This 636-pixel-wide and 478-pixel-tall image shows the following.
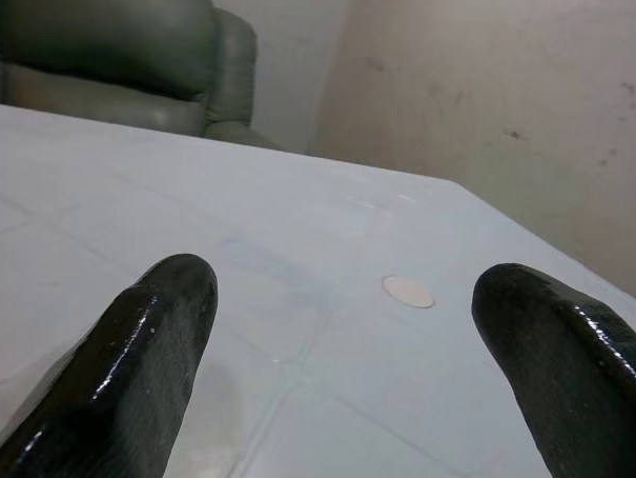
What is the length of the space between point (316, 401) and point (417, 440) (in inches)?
2.26

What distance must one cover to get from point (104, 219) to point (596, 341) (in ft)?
1.166

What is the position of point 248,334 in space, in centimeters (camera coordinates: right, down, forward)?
(-4.3, 5.9, 26.7)

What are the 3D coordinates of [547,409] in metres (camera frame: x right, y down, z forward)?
(0.042, 0.031, 0.078)

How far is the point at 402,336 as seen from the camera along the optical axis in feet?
1.025

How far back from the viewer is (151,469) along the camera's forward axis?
2.81 inches

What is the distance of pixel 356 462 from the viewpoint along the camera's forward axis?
20.4 cm

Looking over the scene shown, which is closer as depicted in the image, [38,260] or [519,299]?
[519,299]

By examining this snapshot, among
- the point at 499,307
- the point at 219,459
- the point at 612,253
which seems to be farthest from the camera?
the point at 612,253

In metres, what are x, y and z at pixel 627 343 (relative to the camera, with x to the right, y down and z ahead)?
(0.048, 0.016, 0.065)

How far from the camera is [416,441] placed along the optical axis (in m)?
0.226

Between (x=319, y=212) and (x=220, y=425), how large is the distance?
32.7 cm

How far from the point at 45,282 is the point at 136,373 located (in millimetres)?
240

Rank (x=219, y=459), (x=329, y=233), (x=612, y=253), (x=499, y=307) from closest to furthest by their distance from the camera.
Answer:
1. (x=499, y=307)
2. (x=219, y=459)
3. (x=329, y=233)
4. (x=612, y=253)

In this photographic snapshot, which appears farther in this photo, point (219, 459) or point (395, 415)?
point (395, 415)

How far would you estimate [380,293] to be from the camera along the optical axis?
0.361 m

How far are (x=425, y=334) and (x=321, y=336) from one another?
8.8cm

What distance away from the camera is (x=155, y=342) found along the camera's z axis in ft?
0.220

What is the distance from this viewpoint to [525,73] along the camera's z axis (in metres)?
0.967

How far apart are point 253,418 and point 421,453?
0.088 metres

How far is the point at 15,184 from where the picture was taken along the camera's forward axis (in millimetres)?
356

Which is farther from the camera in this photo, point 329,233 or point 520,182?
point 520,182

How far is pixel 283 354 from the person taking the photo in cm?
25.9
